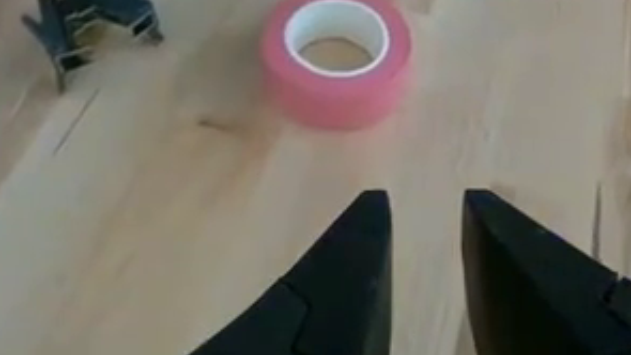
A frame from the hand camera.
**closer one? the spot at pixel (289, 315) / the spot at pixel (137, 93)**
the spot at pixel (289, 315)

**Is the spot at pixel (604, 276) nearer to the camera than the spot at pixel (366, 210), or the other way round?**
the spot at pixel (604, 276)

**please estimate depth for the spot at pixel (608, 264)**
10.3 in

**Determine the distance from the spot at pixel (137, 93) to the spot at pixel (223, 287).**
3.7 in

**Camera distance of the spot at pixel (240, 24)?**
12.4 in

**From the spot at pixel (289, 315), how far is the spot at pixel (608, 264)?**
8.8 in

